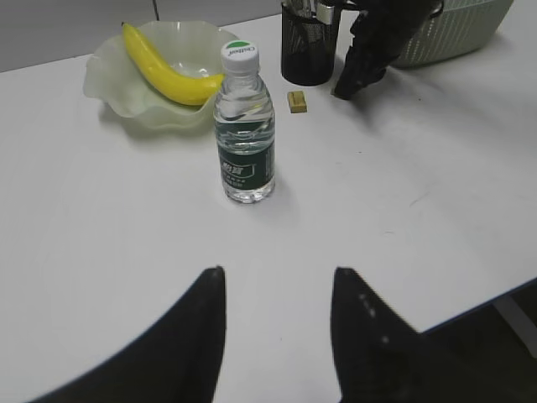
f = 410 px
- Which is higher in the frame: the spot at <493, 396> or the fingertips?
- In the frame, the fingertips appear higher than the spot at <493, 396>.
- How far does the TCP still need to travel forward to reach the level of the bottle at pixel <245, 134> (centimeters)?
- Approx. 26.6 cm.
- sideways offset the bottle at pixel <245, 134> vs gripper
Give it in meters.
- Roughly 0.026 m to the left.
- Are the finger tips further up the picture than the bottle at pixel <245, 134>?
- No.
